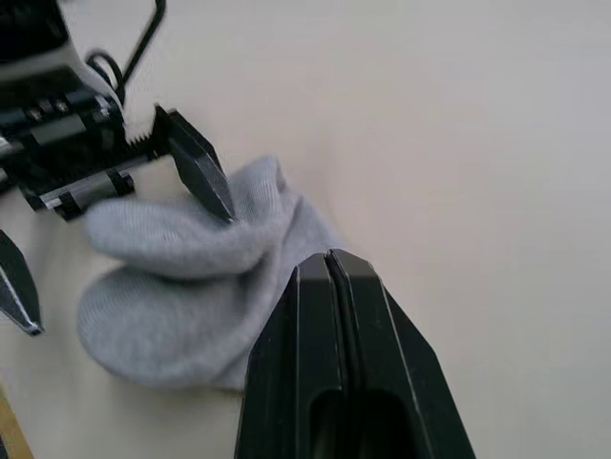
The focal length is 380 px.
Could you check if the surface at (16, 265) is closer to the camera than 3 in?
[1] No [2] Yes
[1]
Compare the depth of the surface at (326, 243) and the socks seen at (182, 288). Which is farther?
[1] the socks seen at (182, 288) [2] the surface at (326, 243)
[2]
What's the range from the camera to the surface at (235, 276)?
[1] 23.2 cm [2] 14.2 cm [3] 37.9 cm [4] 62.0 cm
[2]
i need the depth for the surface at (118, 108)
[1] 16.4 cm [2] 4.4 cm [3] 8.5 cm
[1]
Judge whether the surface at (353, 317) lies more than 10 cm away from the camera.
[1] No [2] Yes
[1]
